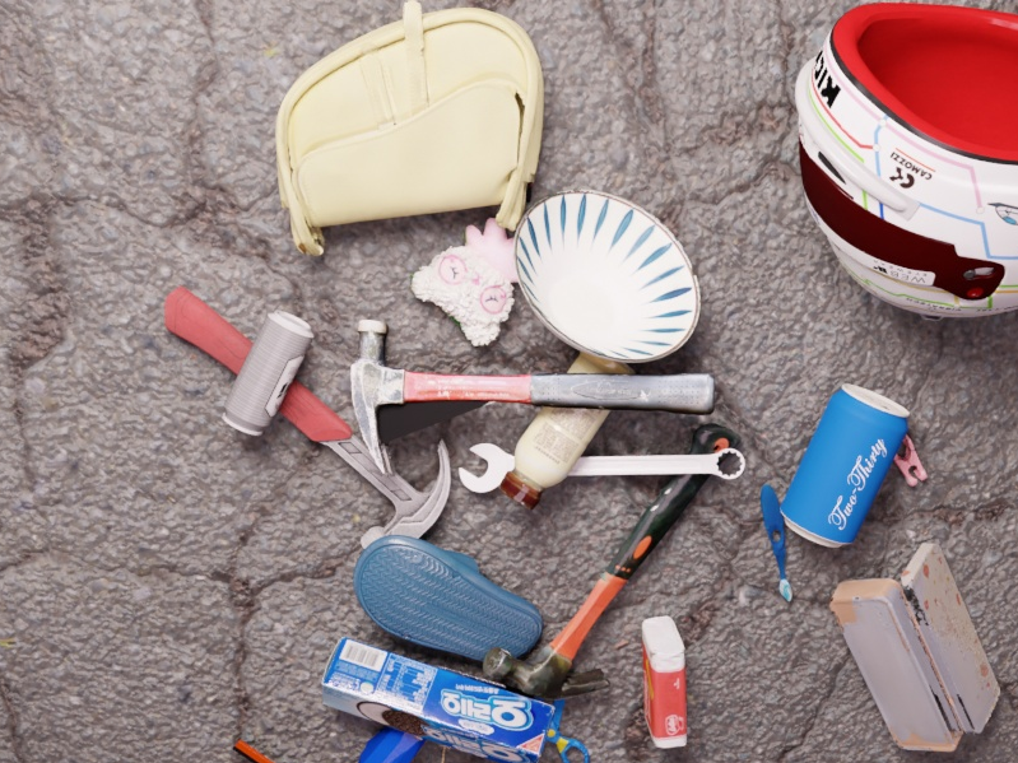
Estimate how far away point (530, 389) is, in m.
1.026
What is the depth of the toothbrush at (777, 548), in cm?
119.0
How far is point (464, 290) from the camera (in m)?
1.036
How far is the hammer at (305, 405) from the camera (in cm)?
108.6
